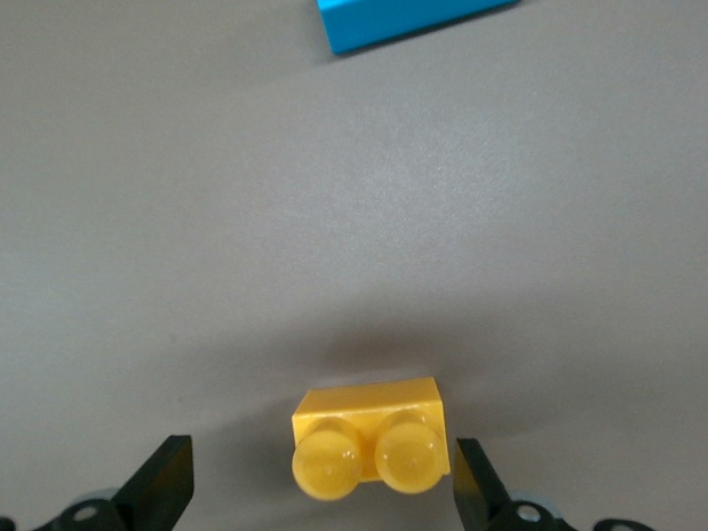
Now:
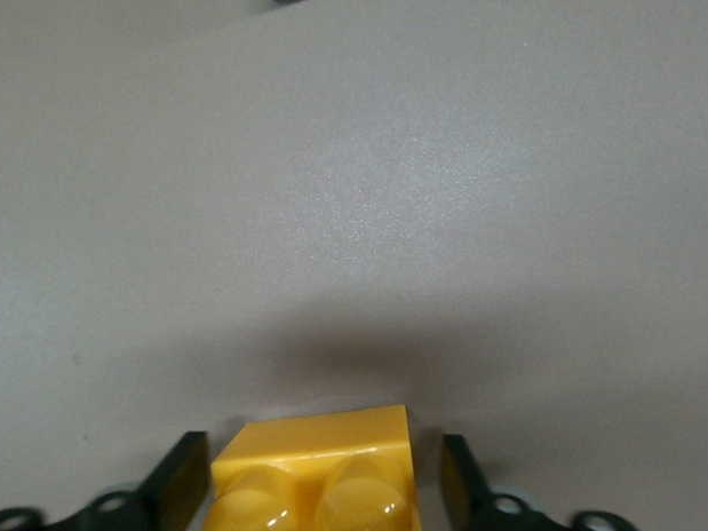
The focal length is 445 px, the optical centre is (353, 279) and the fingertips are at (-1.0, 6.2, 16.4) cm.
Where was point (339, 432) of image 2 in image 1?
[385, 395]
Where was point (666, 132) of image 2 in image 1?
[646, 165]
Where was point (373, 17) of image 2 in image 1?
[414, 69]
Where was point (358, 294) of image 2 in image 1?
[398, 290]
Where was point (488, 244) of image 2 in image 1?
[502, 251]
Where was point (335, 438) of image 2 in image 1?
[383, 399]
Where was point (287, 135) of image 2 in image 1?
[344, 162]
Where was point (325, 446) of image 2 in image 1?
[376, 404]
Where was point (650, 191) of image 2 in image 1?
[631, 212]
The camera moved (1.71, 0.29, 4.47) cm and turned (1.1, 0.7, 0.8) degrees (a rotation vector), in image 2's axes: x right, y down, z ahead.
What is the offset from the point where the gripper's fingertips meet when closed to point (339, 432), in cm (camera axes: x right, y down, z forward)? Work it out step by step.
In image 1: (385, 395)
Lens distortion: small
With the camera's turn undone = (385, 395) rotated by (-1.1, -0.7, -0.8) degrees = (381, 404)
Shift in x = 381 - 339 = 42 px
Pixels from centre = 381 - 353 = 28 px
Depth = (focal length * move right - pixels from centre * move ahead) / shift = (445 * 1.71 - 28 * 4.47) / 42 = (760.95 - 125.16) / 42 = 635.79 / 42 = 15.1 cm
Right of the camera = (x - centre x) * depth / focal length = (339 - 353) * 15.1 / 445 = -0.5 cm
Down from the camera = (y - centre y) * depth / focal length = (432 - 279) * 15.1 / 445 = 5.2 cm
From the fingertips = (right, down, depth) - fingertips = (-0.5, 5.2, 15.1) - (-1.0, 6.2, 16.4) = (0.5, -1.0, -1.3) cm
Would the fingertips close on that exact spot? maybe
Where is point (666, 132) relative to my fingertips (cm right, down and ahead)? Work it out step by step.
In image 1: (646, 165)
Lens distortion: small
With the camera's turn undone = (646, 165) rotated by (-1.1, -0.7, -0.8) degrees = (635, 171)
Shift in y = 171 - 132 = 39 px
Pixels from centre = 171 - 279 = -108 px
Depth = (focal length * move down - pixels from centre * move ahead) / shift = (445 * 0.29 - (-108) * 4.47) / 39 = (129.05 - (-482.76)) / 39 = 611.81 / 39 = 15.7 cm
Right of the camera ≈ 11.2 cm
Down from the camera ≈ -5.3 cm
From the fingertips = (right, down, depth) - fingertips = (11.2, -5.3, 15.7) - (-1.0, 6.2, 16.4) = (12.2, -11.5, -0.7) cm
Would the fingertips close on that exact spot? no
